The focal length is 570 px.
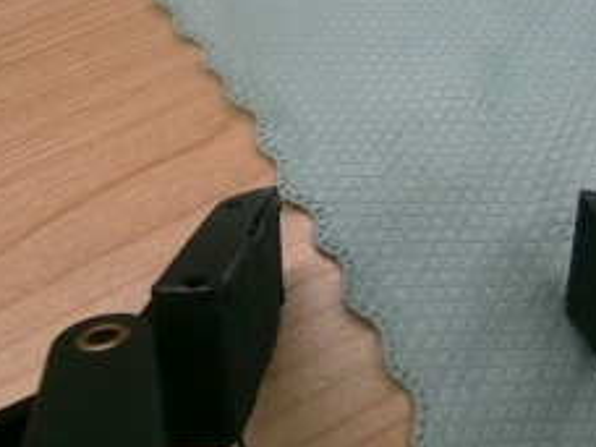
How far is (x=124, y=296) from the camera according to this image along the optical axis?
4.48 inches

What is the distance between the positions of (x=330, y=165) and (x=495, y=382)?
0.182 ft

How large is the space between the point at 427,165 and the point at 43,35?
104mm

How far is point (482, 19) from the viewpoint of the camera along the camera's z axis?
14.0 centimetres

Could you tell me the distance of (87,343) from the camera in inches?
2.69

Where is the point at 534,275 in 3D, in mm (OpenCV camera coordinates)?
(41, 9, 95)

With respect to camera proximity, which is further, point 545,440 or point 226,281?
point 545,440

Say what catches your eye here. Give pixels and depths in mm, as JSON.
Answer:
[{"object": "cloth", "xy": [497, 45], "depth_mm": 135}]

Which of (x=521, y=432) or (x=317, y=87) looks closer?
(x=521, y=432)

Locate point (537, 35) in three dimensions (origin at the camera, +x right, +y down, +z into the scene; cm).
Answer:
(6.1, -4.8, 13.6)

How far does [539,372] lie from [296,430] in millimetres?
43

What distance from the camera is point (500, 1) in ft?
0.47

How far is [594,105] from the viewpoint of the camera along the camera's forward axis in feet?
0.40

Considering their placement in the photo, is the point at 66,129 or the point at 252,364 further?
the point at 66,129

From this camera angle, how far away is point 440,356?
101 millimetres

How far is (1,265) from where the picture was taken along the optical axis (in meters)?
0.12

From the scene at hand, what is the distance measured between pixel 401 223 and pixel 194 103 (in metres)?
0.06

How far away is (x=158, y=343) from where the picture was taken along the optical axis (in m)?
0.07
